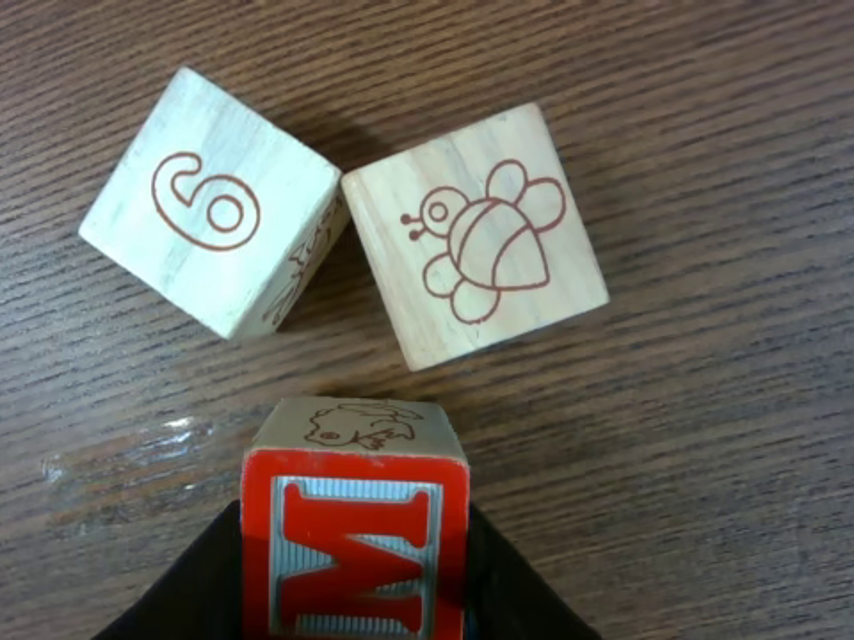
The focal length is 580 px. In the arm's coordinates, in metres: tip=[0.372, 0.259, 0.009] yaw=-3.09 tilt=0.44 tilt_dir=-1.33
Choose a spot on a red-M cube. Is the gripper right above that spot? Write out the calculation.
Red-M cube: pixel (358, 507)
Spot straight below the gripper: (352, 530)
Offset right in the picture: about 0.003 m
Offset up in the picture: about 0.010 m
Picture right, in the arm's axes = (cos(yaw), sin(yaw)) = (cos(-3.09), sin(-3.09)) = (-0.999, -0.052)
Picture up, in the arm's axes = (-sin(yaw), cos(yaw)) = (0.052, -0.999)
Move = offset right * picture right + offset up * picture up = 0.003 * (-0.999, -0.052) + 0.010 * (0.052, -0.999) = (-0.002, -0.010) m
New position = tip + move = (0.372, 0.259) + (-0.002, -0.010) = (0.370, 0.249) m
Length of the move = sqrt((-0.002)^2 + (-0.010)^2) = 0.010 m
Lined up (within 0.02 m)? 0.010 < 0.02, so yes
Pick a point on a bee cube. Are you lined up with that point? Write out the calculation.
Bee cube: pixel (475, 235)
Spot straight below the gripper: (352, 530)
Offset right in the picture: about 0.018 m
Offset up in the picture: about 0.047 m
Picture right, in the arm's axes = (cos(yaw), sin(yaw)) = (cos(-3.09), sin(-3.09)) = (-0.999, -0.052)
Picture up, in the arm's axes = (-sin(yaw), cos(yaw)) = (0.052, -0.999)
Move = offset right * picture right + offset up * picture up = 0.018 * (-0.999, -0.052) + 0.047 * (0.052, -0.999) = (-0.016, -0.048) m
New position = tip + move = (0.372, 0.259) + (-0.016, -0.048) = (0.356, 0.211) m
Length of the move = sqrt((-0.016)^2 + (-0.048)^2) = 0.051 m
Lined up (within 0.02 m)? 0.051 >= 0.02, so no
